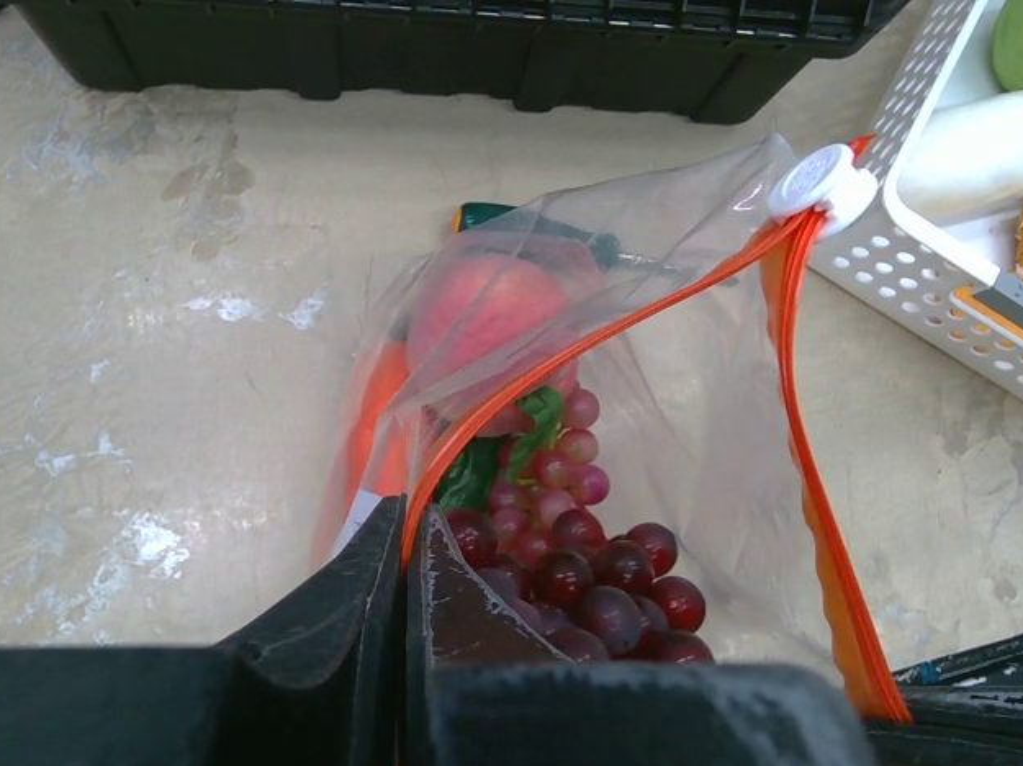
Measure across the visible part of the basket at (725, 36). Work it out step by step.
Actual size: about 36.8 cm
Edges: (61, 62), (807, 62)
Size in the image = 807 - 61 = 746 px
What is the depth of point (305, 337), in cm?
36.4
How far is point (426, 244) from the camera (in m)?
0.381
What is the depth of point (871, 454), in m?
0.383
